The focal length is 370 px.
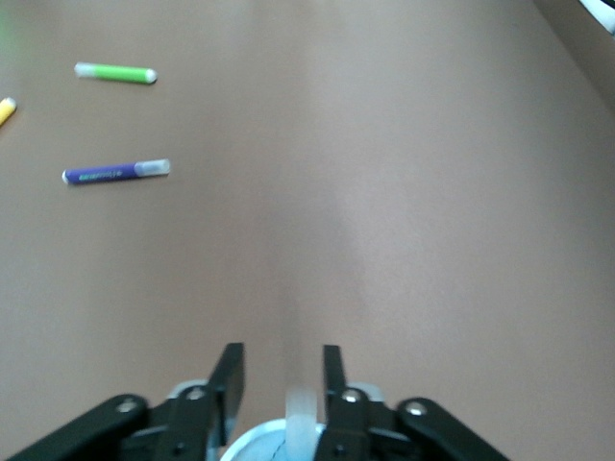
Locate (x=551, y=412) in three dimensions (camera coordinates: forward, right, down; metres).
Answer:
(0.254, 0.167, 0.125)

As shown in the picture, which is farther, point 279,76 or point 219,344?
point 279,76

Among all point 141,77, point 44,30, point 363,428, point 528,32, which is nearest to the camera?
point 363,428

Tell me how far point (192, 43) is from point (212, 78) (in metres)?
0.086

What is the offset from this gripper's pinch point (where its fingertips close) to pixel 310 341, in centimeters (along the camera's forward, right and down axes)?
(14.2, 1.2, 3.0)

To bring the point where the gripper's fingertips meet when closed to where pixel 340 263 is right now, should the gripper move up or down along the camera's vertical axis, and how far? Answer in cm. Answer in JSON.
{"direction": "up", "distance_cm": 3.2}

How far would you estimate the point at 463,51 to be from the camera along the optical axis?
0.412m

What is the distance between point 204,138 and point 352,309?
0.260 meters

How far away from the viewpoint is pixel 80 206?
1.375 feet

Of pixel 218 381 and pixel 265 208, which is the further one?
pixel 265 208

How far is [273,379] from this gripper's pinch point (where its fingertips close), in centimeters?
14.8

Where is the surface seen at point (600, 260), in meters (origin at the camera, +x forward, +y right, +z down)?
(0.290, 0.229, 0.023)

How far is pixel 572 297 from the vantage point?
283 millimetres

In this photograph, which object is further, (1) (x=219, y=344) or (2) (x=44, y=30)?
(2) (x=44, y=30)

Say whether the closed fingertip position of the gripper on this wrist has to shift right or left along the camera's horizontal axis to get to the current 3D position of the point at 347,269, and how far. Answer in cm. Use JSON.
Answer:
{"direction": "right", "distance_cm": 4.4}

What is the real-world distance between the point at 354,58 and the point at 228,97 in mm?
158

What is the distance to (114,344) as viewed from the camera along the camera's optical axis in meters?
0.338

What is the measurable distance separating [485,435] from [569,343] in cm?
9.2

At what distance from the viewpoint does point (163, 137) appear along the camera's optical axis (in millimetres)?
440

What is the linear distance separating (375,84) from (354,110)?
44 mm

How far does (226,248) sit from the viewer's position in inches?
14.13

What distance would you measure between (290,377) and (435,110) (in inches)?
11.63

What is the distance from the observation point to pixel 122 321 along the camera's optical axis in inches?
13.62

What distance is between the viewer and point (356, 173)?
367 mm

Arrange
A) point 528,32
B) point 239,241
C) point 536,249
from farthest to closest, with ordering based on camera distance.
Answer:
point 528,32 → point 239,241 → point 536,249

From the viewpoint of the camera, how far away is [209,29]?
51.9 cm

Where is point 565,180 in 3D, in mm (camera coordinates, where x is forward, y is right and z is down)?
(325, 225, -46)
